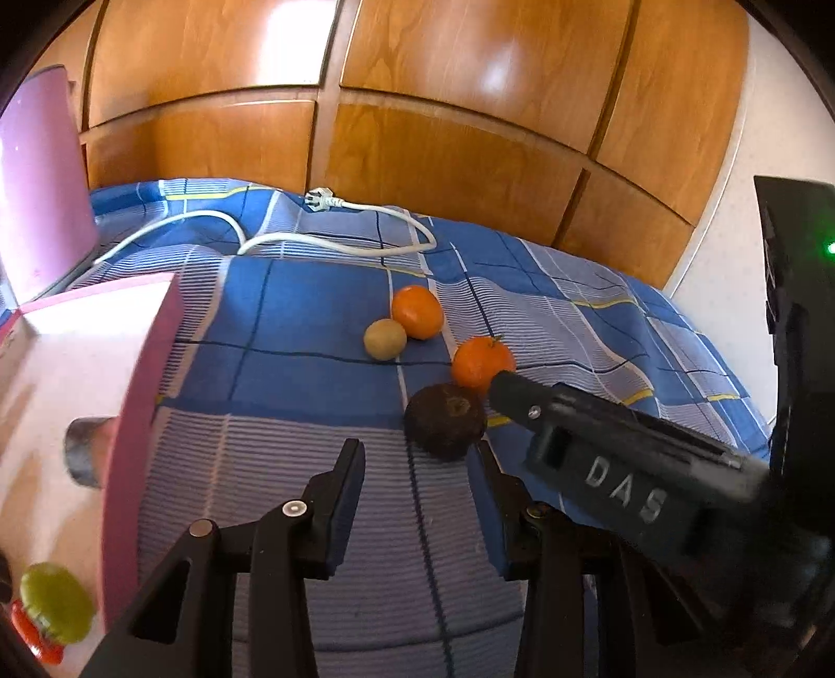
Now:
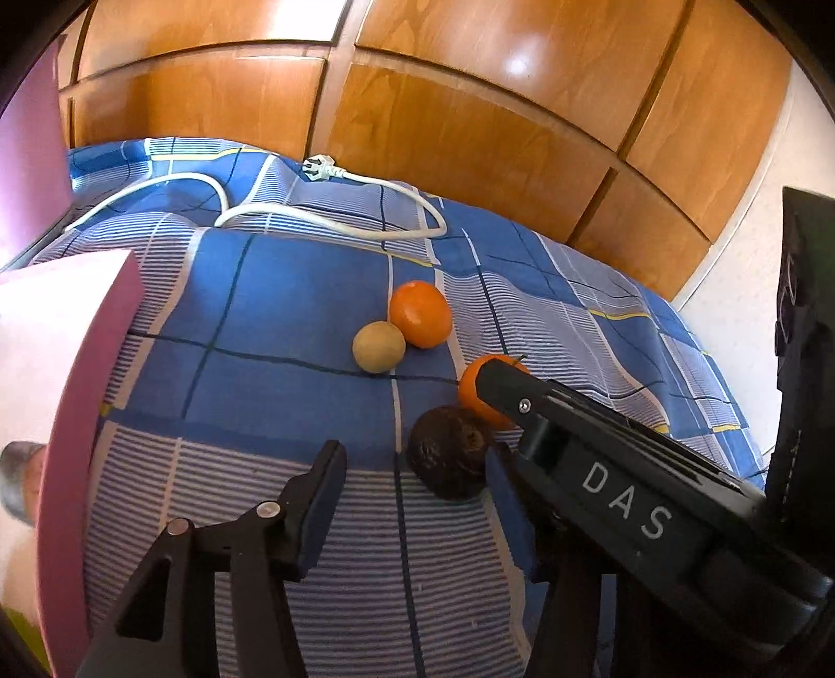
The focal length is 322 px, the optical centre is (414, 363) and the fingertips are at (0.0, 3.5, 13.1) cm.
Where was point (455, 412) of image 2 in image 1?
[448, 387]
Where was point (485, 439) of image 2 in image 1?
[472, 404]
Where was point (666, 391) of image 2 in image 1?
[651, 364]
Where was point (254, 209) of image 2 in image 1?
[269, 238]
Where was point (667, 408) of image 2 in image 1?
[651, 377]
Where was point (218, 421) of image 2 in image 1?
[259, 401]
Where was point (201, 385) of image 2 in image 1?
[242, 376]
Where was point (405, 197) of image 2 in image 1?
[398, 220]
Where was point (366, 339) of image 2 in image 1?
[374, 334]
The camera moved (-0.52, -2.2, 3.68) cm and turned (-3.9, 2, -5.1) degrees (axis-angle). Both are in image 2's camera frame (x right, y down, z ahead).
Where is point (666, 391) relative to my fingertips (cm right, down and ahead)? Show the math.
Same point in image 1: (651, 364)
Lens distortion: too large to triangulate
Estimated depth ≈ 21.1 cm
Right of the camera ≈ 21.5 cm
Down from the camera ≈ 2.4 cm
From the fingertips = (right, down, depth) - fingertips = (21.5, 2.4, 21.1) - (0.0, 3.5, 13.1) = (21.5, -1.1, 8.0) cm
If I closed now, would that point be between the fingertips? no
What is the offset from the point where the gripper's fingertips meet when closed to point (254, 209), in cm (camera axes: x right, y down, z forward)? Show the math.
Same point in image 1: (269, 238)
Lens distortion: too large to triangulate
Estimated depth ≈ 16.9 cm
Right of the camera ≈ -10.2 cm
Down from the camera ≈ -9.8 cm
From the fingertips = (right, down, depth) - fingertips = (-10.2, -9.8, 16.9) - (0.0, 3.5, 13.1) = (-10.2, -13.3, 3.8) cm
If I closed now, would that point be between the fingertips? no
